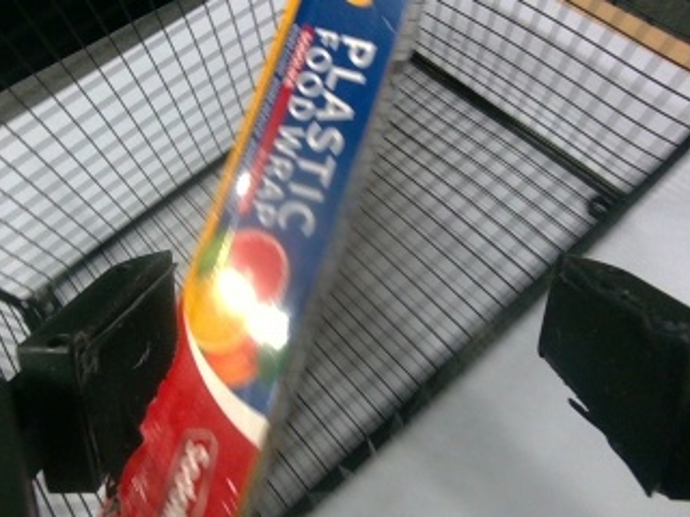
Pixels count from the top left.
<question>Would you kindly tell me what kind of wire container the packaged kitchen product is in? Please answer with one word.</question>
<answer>Basket</answer>
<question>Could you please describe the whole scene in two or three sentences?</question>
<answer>A long, colourful box of plastic food wrap stands at an angle in a black wire basket, with blue, red and yellow areas and pictures of fruit on its front. The basket rests on a pale surface. Two dark gripper fingers reach in from the left and right sides of the view.</answer>
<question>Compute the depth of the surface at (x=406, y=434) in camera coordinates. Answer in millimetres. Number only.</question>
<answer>242</answer>
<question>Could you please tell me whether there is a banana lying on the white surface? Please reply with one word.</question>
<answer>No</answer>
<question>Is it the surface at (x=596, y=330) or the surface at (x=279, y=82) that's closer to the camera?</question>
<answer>surface at (x=596, y=330)</answer>
